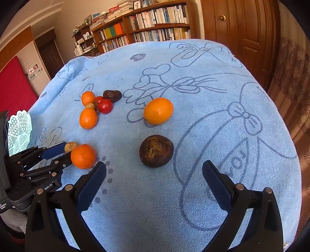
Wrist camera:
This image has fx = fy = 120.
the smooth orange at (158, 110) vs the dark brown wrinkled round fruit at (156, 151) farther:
The smooth orange
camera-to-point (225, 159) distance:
125 millimetres
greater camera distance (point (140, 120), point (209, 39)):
Point (209, 39)
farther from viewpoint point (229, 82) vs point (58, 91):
Point (58, 91)
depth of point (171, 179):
125 millimetres
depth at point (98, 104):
215 millimetres
